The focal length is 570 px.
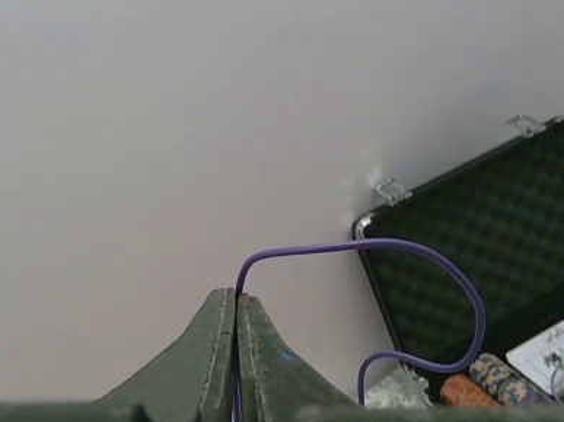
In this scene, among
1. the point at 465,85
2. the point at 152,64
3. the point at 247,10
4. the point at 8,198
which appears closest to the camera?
the point at 8,198

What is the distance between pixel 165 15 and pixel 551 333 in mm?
552

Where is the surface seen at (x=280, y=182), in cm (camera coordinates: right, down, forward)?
(-0.2, -2.8, 57.0)

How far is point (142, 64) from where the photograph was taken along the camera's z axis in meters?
0.47

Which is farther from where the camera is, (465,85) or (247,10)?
(465,85)

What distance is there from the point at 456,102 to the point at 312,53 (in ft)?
0.70

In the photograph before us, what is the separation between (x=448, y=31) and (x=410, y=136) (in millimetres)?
119

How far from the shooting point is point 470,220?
66.5 centimetres

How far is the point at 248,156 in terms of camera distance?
1.779 feet

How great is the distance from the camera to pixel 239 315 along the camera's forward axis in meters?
0.12

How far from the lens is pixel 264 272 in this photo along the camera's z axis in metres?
0.59

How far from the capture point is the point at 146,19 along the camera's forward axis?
459 mm

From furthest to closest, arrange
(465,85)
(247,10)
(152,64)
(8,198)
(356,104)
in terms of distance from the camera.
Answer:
(465,85)
(356,104)
(247,10)
(152,64)
(8,198)

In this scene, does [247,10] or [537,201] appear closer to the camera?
[247,10]

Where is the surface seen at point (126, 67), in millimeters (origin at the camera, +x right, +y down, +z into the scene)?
(-126, -116, 458)

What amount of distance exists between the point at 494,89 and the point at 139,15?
0.45m

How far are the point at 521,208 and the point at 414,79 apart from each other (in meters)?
0.20

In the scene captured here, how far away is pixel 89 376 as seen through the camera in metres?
0.51

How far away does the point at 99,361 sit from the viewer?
0.51 metres

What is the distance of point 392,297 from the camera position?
645 mm

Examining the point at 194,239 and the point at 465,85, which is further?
the point at 465,85

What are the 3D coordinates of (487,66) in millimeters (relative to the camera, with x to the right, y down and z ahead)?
(239, -169, 691)

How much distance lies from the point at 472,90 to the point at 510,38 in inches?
3.17
